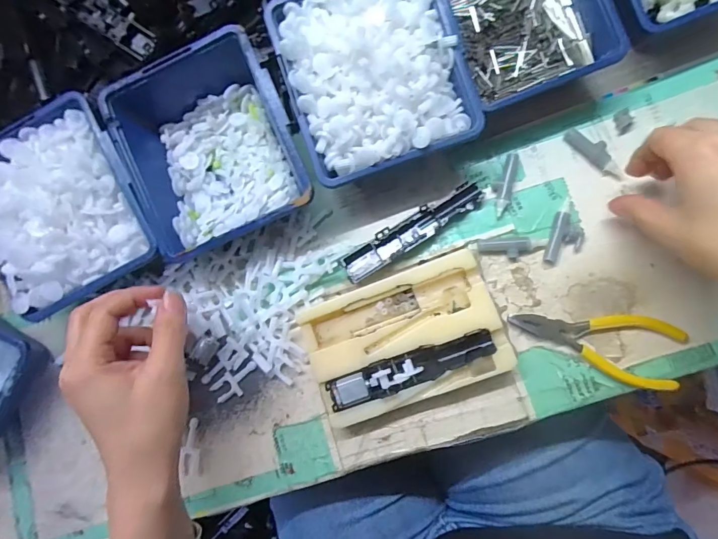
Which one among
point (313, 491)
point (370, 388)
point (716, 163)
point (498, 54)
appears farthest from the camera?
point (313, 491)

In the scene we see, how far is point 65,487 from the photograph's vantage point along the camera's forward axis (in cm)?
32.9

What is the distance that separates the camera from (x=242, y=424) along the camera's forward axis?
0.315 metres

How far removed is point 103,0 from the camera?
0.342 metres

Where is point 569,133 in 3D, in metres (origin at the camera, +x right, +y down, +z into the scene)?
(0.161, -0.104, 0.304)

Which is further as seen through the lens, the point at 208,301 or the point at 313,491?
the point at 313,491

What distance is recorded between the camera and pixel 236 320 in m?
0.313

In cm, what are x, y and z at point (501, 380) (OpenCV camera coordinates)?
(10.4, 8.1, 29.1)

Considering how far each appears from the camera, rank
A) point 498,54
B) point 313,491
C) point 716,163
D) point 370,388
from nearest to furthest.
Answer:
1. point 716,163
2. point 370,388
3. point 498,54
4. point 313,491

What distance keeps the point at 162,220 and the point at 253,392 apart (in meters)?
0.149

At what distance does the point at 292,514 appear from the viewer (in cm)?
36.0

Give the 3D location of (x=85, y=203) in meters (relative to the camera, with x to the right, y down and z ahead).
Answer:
(-0.205, -0.050, 0.298)

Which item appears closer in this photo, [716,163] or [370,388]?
[716,163]

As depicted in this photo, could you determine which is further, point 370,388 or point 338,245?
point 338,245

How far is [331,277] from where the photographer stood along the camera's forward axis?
0.318 meters

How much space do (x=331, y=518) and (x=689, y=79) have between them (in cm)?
45.3

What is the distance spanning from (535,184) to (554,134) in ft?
0.138

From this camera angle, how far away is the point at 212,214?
0.322 metres

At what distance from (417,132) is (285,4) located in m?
0.129

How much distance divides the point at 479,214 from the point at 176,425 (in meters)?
0.251

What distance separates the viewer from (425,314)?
11.22 inches

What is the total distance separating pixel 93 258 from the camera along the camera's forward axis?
0.975ft

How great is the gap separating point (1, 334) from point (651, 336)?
1.627 feet
